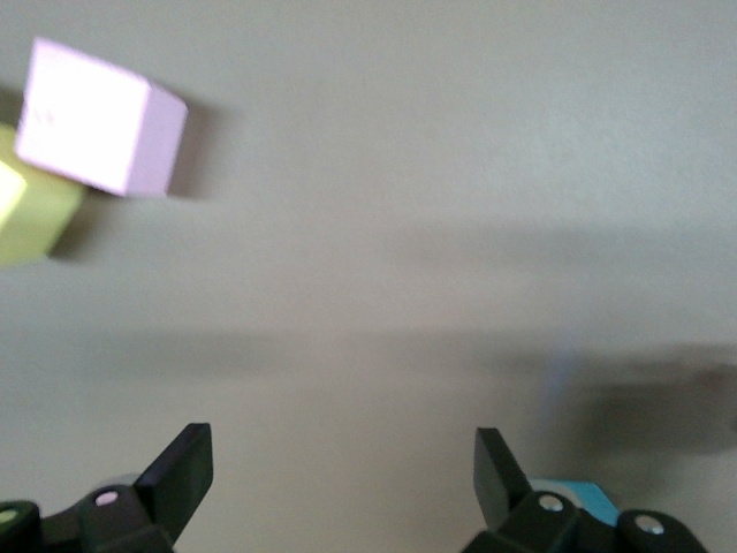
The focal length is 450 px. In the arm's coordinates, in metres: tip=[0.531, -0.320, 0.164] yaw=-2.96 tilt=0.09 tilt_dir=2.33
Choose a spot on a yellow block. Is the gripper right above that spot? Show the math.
Yellow block: pixel (39, 201)
Spot straight below the gripper: (346, 327)
Gap right in the image ≈ -0.185 m
Gap up in the image ≈ 0.096 m
Image right, in the arm's axes = (cos(yaw), sin(yaw)) = (cos(-2.96), sin(-2.96)) = (-0.984, -0.181)
Image up, in the arm's axes = (-sin(yaw), cos(yaw)) = (0.181, -0.984)
Move = gap right * image right + gap up * image up = -0.185 * (-0.984, -0.181) + 0.096 * (0.181, -0.984) = (0.199, -0.061) m
Target = tip + move = (0.531, -0.320) + (0.199, -0.061) = (0.730, -0.381) m
Length of the move = sqrt(0.199^2 + (-0.061)^2) = 0.208 m
Lined up (within 0.02 m)? 0.208 >= 0.02, so no
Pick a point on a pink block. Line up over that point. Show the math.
Pink block: pixel (98, 126)
Spot straight below the gripper: (346, 327)
Gap right in the image ≈ -0.133 m
Gap up in the image ≈ 0.135 m
Image right, in the arm's axes = (cos(yaw), sin(yaw)) = (cos(-2.96), sin(-2.96)) = (-0.984, -0.181)
Image up, in the arm's axes = (-sin(yaw), cos(yaw)) = (0.181, -0.984)
Move = gap right * image right + gap up * image up = -0.133 * (-0.984, -0.181) + 0.135 * (0.181, -0.984) = (0.155, -0.109) m
Target = tip + move = (0.531, -0.320) + (0.155, -0.109) = (0.686, -0.429) m
Length of the move = sqrt(0.155^2 + (-0.109)^2) = 0.189 m
Lined up before moving (within 0.02 m)? 0.189 >= 0.02, so no
